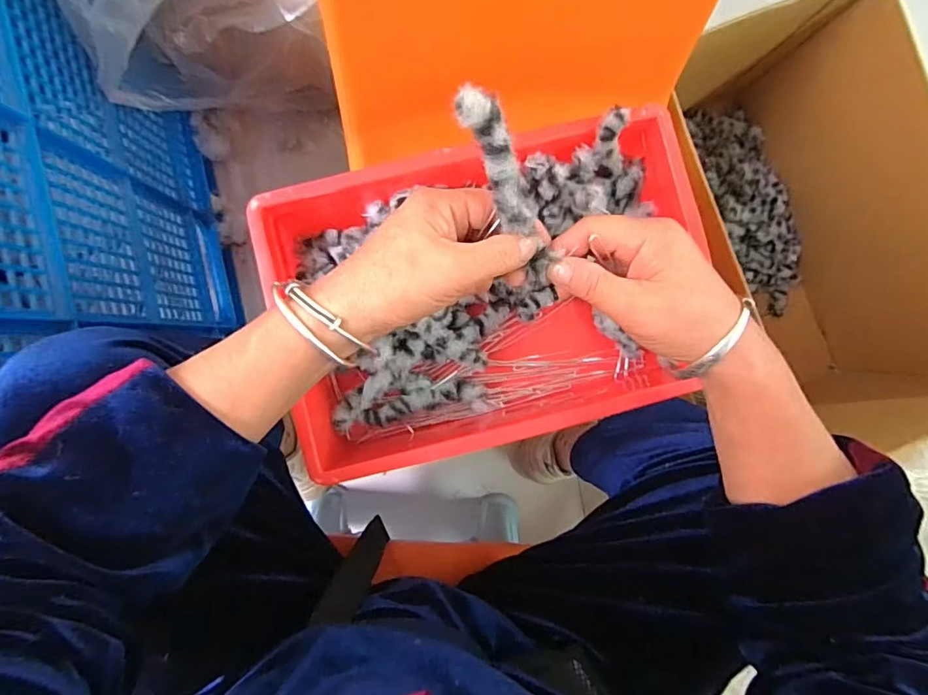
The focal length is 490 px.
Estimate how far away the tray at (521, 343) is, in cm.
44.7
